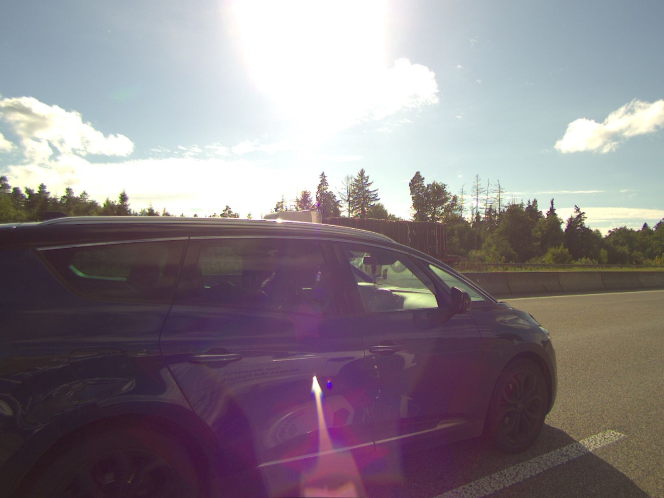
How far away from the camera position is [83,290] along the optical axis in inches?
101

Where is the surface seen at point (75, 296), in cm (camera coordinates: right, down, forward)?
(-160, 28, 247)

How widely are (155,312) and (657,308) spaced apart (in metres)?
14.0

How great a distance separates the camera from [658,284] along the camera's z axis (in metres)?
21.3

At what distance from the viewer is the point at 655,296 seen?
49.0 feet

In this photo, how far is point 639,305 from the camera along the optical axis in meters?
12.4

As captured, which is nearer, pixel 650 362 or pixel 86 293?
pixel 86 293

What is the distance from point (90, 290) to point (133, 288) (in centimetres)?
94

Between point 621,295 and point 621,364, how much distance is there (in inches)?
449

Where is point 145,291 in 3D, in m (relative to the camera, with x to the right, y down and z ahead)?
(-0.88, 0.19, 1.87)

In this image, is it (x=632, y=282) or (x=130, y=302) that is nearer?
(x=130, y=302)

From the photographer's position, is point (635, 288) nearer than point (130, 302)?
No

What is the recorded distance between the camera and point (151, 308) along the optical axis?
5.75ft

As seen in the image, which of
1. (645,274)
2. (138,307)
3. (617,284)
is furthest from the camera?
(645,274)

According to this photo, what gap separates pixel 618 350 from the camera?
6.53m

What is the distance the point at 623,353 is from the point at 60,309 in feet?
23.7

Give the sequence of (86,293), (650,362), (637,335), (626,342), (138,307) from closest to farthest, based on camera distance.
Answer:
1. (138,307)
2. (86,293)
3. (650,362)
4. (626,342)
5. (637,335)

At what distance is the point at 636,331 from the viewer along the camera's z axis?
26.8ft

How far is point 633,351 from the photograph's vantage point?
255 inches

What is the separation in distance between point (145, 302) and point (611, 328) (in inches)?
371

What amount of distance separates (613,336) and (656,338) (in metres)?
0.73

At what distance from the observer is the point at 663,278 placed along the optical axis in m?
23.5

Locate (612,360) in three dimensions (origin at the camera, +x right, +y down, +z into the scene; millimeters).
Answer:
(3892, 1500, 5844)
